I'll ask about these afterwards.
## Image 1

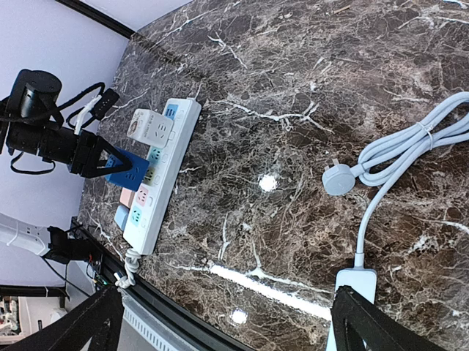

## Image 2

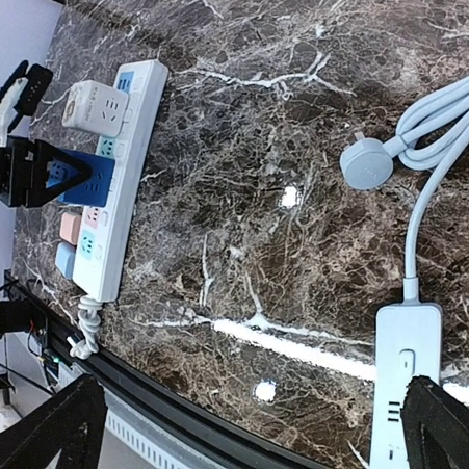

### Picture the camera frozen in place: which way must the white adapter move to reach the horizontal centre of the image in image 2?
Right

